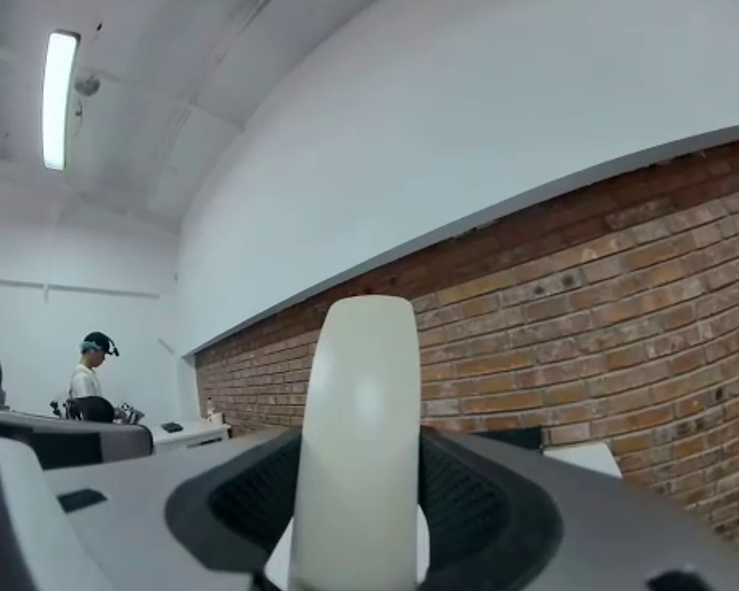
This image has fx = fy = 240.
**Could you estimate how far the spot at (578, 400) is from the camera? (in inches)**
20.0 in

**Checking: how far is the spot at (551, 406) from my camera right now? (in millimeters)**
548 mm

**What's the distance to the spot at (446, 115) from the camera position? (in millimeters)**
676 mm

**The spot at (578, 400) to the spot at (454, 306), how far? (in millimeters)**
454 mm

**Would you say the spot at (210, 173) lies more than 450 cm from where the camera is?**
No

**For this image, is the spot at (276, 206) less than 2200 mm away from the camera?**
Yes

